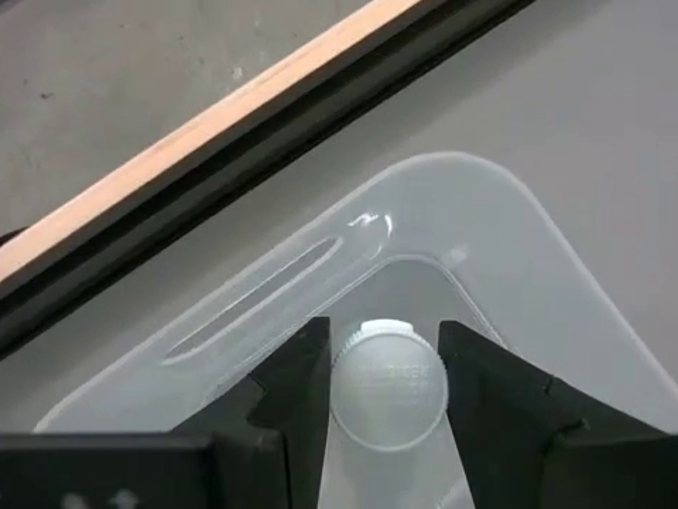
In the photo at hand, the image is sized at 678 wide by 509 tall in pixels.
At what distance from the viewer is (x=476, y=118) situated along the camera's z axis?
19.0 cm

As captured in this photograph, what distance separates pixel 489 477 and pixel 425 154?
13.8cm

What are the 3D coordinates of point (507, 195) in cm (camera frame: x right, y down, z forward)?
(6.9, -2.4, 18.5)

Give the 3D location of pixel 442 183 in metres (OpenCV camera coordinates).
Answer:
(0.043, -0.029, 0.187)

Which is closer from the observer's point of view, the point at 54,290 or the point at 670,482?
the point at 670,482

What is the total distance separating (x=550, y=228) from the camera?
0.600 ft

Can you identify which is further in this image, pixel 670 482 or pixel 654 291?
pixel 654 291

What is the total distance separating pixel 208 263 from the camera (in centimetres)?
18.8

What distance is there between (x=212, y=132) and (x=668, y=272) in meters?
0.190

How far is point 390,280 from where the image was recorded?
18.4cm

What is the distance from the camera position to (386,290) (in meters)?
0.183

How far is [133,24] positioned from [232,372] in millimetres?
958

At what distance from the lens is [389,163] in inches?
7.47

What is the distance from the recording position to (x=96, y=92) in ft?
2.928

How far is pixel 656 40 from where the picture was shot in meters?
0.191

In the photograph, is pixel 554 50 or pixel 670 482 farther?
pixel 554 50

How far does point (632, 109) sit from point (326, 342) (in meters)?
0.175
